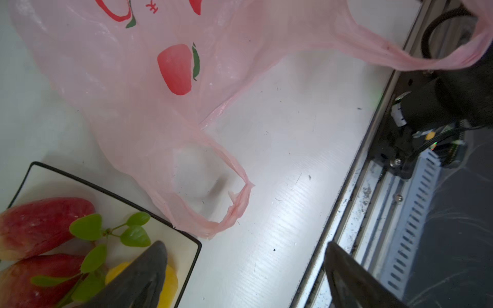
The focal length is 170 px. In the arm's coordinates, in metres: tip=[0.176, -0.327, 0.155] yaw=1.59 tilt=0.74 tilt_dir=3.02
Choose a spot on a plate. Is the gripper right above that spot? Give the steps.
Plate: pixel (47, 182)
Where the gripper would land: (230, 224)
Gap right in the picture ≈ -0.213 m
Gap up in the picture ≈ 0.048 m
Picture right, in the arm's axes = (cos(yaw), sin(yaw)) = (cos(1.59), sin(1.59)) = (-0.019, 1.000)
Picture up, in the arm's axes = (-sin(yaw), cos(yaw)) = (-1.000, -0.019)
Move = gap right · picture right + gap up · picture up = -0.213 · (-0.019, 1.000) + 0.048 · (-1.000, -0.019) = (-0.044, -0.214) m
Goal = tip + move = (0.176, -0.327) + (-0.044, -0.214) = (0.132, -0.541) m
Length of the move = √((-0.044)² + (-0.214)²) = 0.218 m
Lined up (within 0.02 m)? 0.218 ≥ 0.02, so no
